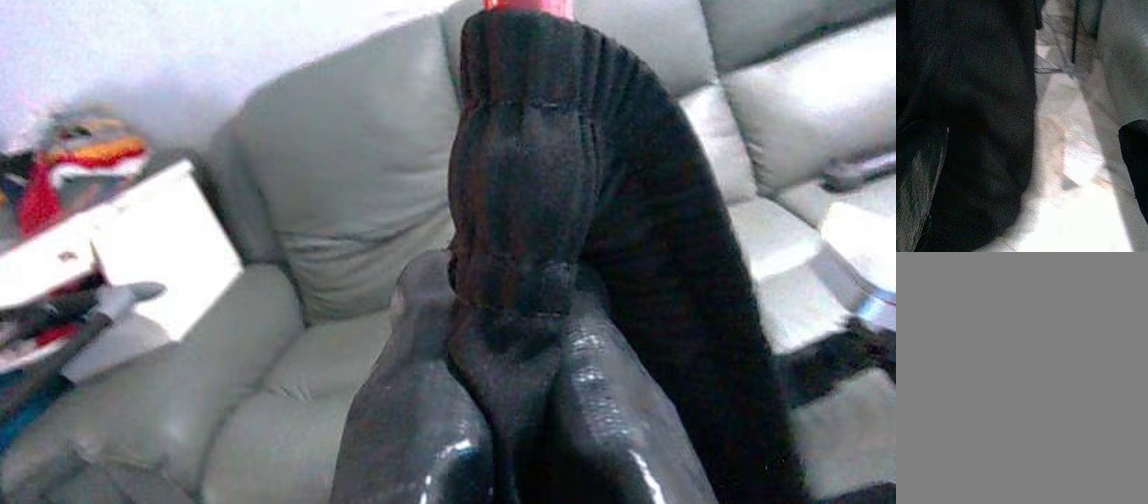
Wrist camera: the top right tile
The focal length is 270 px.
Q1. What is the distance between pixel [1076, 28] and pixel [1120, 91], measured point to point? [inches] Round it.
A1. The distance is about 14 inches.

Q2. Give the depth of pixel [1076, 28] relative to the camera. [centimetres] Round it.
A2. Roughly 103 centimetres.

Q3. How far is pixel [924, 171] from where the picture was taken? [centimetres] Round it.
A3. Approximately 8 centimetres.

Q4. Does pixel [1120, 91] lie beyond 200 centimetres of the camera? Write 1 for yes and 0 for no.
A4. 0

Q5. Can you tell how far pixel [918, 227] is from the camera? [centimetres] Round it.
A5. Estimated at 7 centimetres.

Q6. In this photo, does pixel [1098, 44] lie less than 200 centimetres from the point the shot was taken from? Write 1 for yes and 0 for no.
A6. 1

